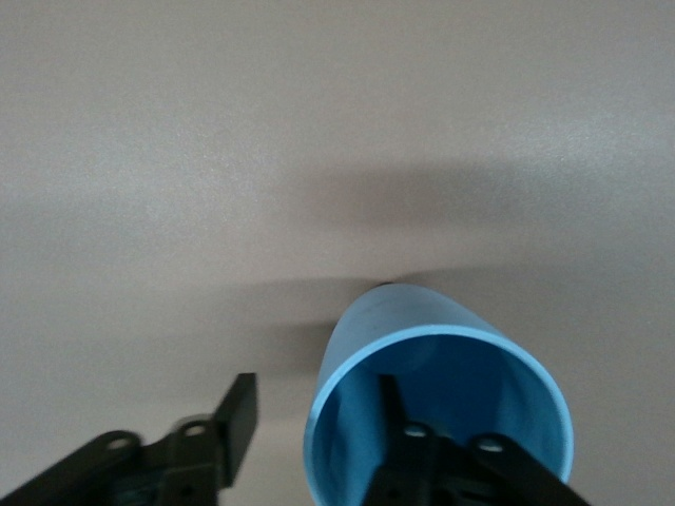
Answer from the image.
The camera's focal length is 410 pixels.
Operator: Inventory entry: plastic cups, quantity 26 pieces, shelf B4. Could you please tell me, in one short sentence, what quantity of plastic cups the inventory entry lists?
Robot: The entry lists 26 pieces.
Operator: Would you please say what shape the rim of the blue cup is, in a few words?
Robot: Round, like a circle
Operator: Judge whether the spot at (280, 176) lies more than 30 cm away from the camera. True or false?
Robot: false
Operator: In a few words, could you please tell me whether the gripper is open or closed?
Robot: It is open
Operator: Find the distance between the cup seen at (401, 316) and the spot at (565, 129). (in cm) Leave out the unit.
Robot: 14.1
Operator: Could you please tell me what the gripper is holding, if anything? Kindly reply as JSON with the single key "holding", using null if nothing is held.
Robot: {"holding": null}
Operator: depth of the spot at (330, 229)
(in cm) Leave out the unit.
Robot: 20.3
